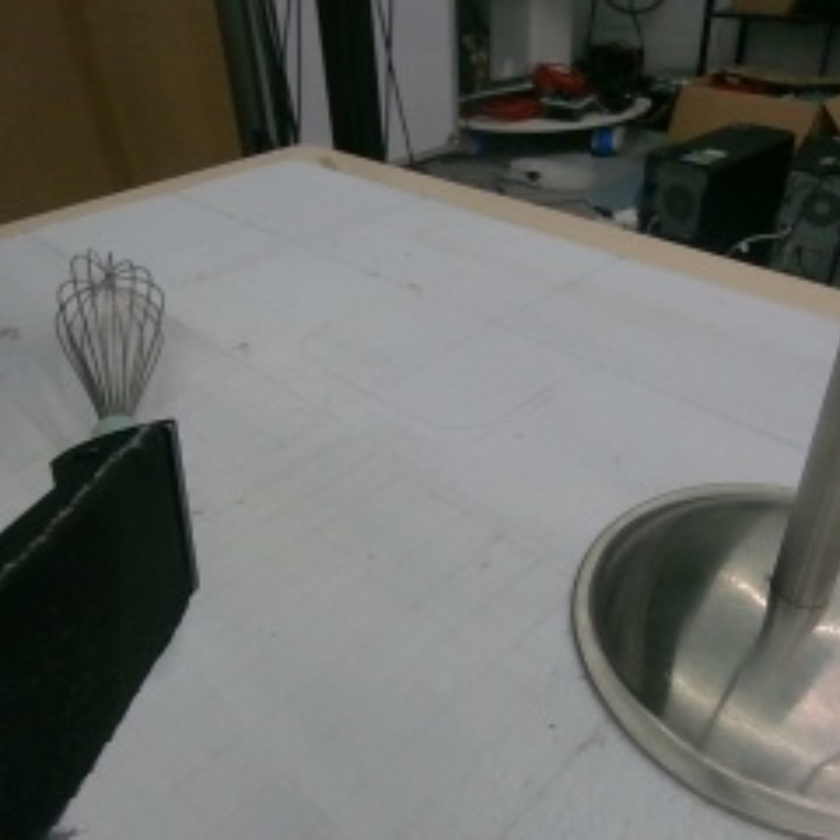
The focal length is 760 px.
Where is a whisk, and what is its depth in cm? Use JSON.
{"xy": [110, 299], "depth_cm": 49.3}
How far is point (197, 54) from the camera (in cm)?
196.8
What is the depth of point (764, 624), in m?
0.259
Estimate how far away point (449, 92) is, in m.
2.752
